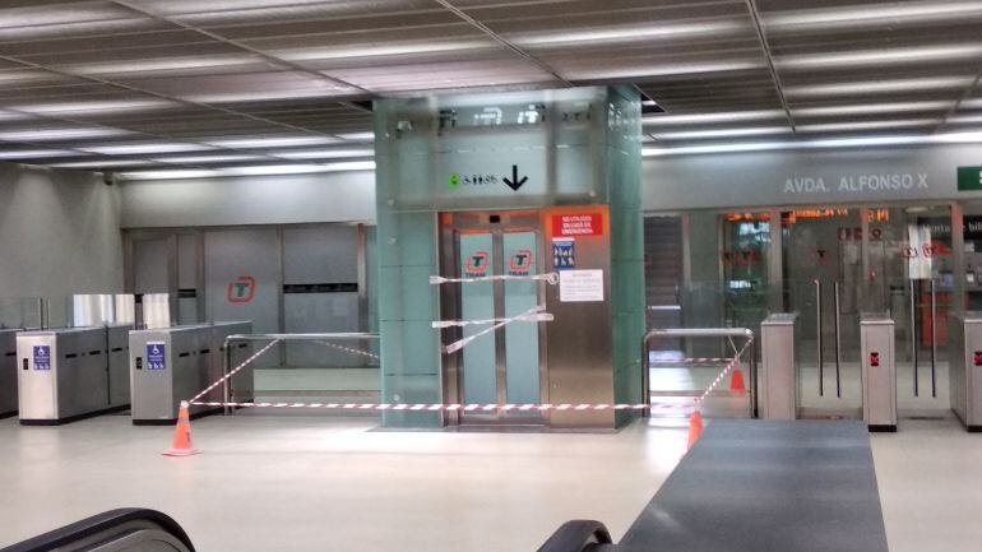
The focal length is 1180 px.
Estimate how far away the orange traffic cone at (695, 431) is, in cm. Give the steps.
Edges: (696, 409), (692, 446)
Physical span: about 30.3 cm
Span in the image = sqrt((696 - 692)^2 + (446 - 409)^2) = 37 px
Depth = focal length * physical span / span in the image = 1180 * 30.3 / 37 = 966.3 cm
